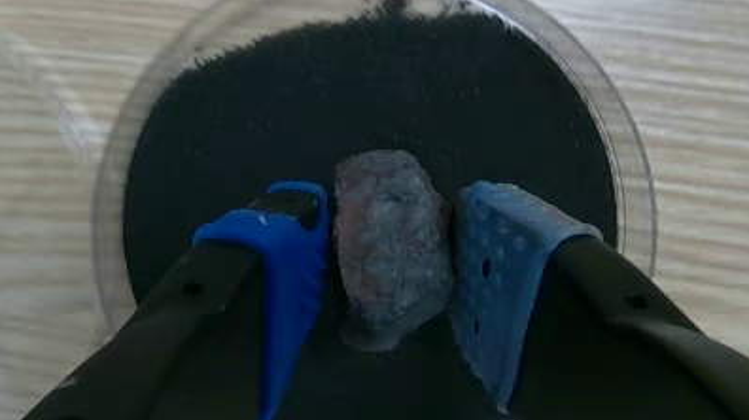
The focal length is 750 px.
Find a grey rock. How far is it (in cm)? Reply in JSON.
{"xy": [390, 222], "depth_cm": 13.6}
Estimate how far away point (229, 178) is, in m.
0.14
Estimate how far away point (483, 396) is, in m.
0.14
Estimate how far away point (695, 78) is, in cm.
13.4
